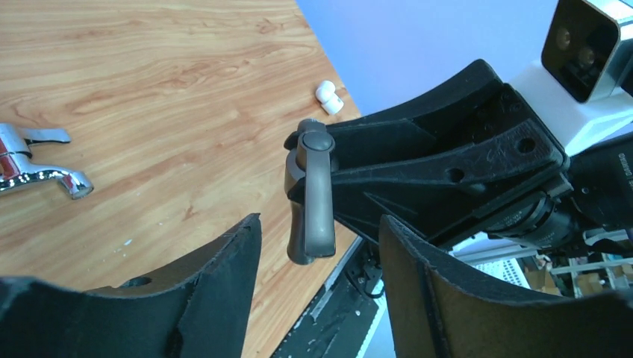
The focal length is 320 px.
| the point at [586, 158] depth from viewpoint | 20 cm |
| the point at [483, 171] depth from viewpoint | 15 cm |
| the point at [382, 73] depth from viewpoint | 77 cm |
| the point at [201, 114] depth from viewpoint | 45 cm |
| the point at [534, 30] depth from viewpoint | 60 cm |
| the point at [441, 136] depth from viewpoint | 19 cm |
